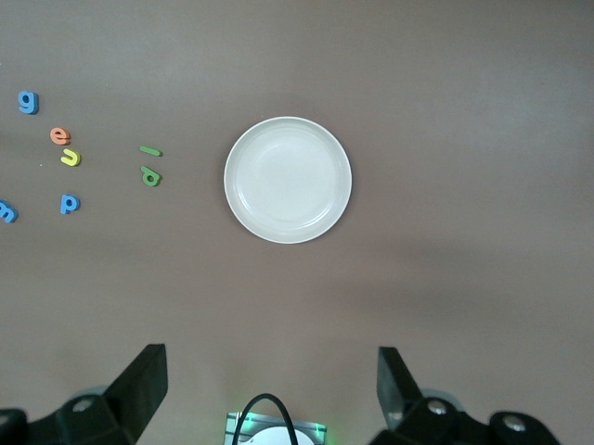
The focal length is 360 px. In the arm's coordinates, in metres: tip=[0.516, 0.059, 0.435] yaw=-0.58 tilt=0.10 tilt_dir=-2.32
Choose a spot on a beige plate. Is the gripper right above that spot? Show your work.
Beige plate: pixel (288, 180)
Where the gripper would land: (294, 202)
Error right in the image ≈ -0.010 m
Error up in the image ≈ 0.038 m
Image right, in the arm's axes = (cos(yaw), sin(yaw)) = (cos(-0.58), sin(-0.58)) = (0.836, -0.548)
Image up, in the arm's axes = (-sin(yaw), cos(yaw)) = (0.548, 0.836)
Move = error right * image right + error up * image up = -0.010 * (0.836, -0.548) + 0.038 * (0.548, 0.836) = (0.012, 0.037) m
Target = tip + move = (0.516, 0.059) + (0.012, 0.037) = (0.528, 0.096) m
Distance to move = sqrt(0.012^2 + 0.037^2) = 0.039 m
Lined up (within 0.02 m)? 0.039 >= 0.02, so no
